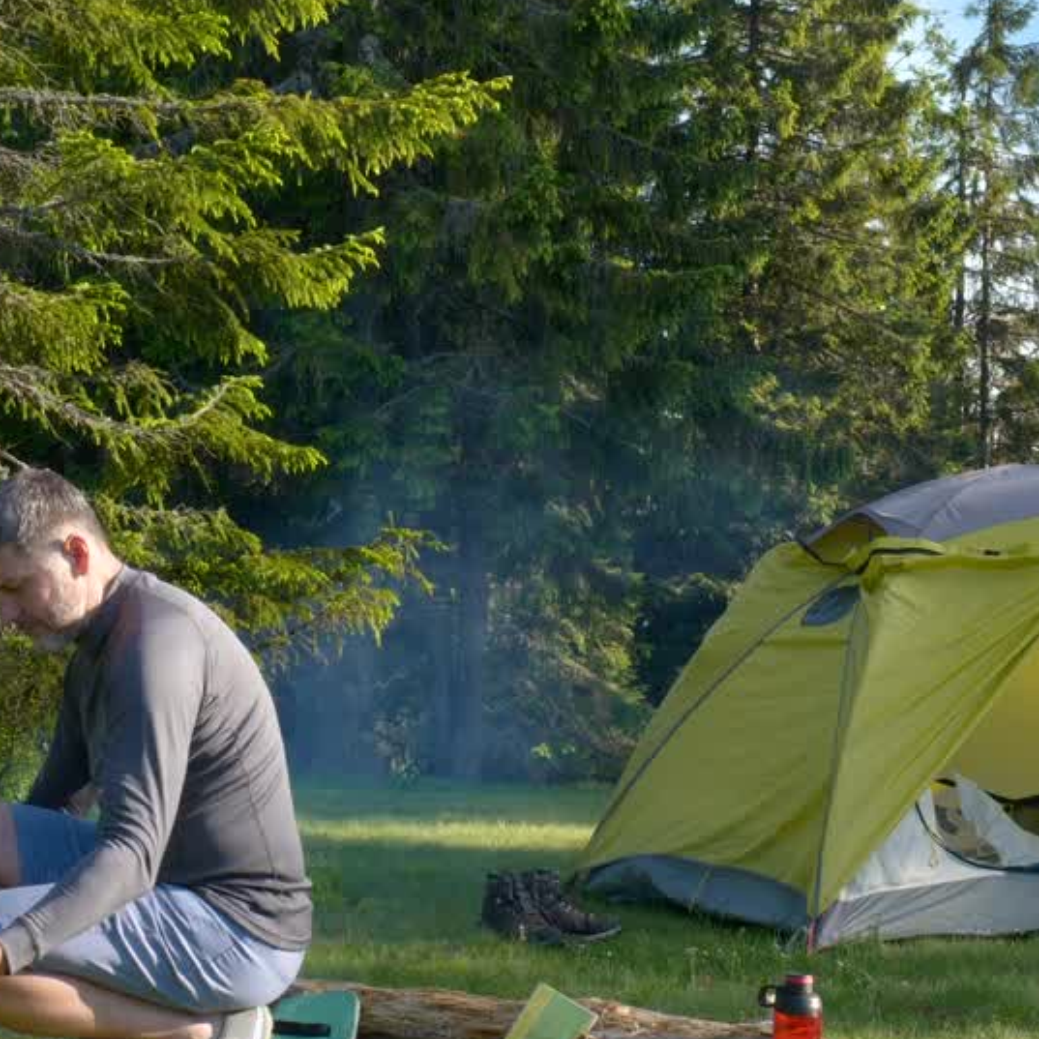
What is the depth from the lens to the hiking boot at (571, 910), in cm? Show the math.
Opposite edges: (522, 872), (607, 939)
Real size across the line of sight ≈ 42.0 cm
Apparent size = √((607 − 522)² + (939 − 872)²) = 108 px
Focal length ≈ 1870 px
Depth = focal length × real size / apparent size = 1870 × 42.0 / 108 = 727.2 cm
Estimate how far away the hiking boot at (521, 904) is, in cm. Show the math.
Opposite edges: (480, 922), (552, 922)
Real size across the line of sight ≈ 27.9 cm
Apparent size = 552 − 480 = 72 px
Depth = focal length × real size / apparent size = 1870 × 27.9 / 72 = 724.6 cm
